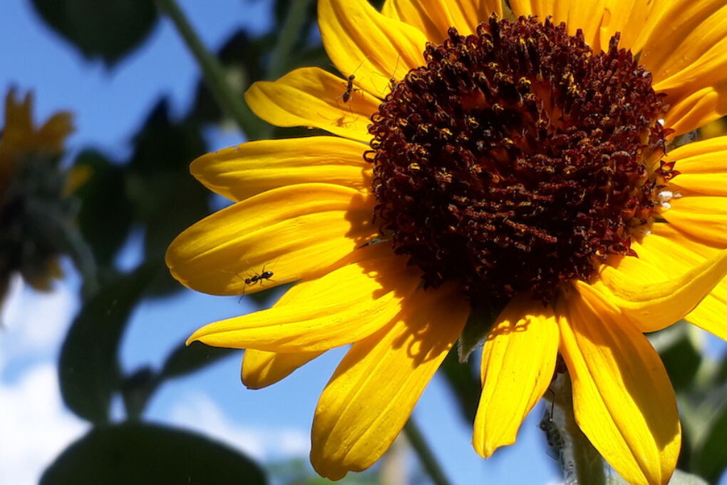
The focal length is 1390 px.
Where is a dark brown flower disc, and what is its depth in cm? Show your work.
Location: (516, 158)
Edges: (376, 213), (662, 104)
Size in pixels = √((662 − 376)² + (213 − 104)²) = 306 px
True size ≈ 5.2 cm
Distance from the camera = focal length × true size / size in pixels = 1390 × 5.2 / 306 = 23.6 cm
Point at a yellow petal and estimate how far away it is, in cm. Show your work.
Location: (323, 309)
Edges: (190, 339), (417, 276)
Size in pixels = √((417 − 190)² + (339 − 276)²) = 236 px
True size ≈ 3.8 cm
Distance from the camera = focal length × true size / size in pixels = 1390 × 3.8 / 236 = 22.4 cm
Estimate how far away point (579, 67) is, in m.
0.24
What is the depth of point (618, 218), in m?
0.23
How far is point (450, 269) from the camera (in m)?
0.24
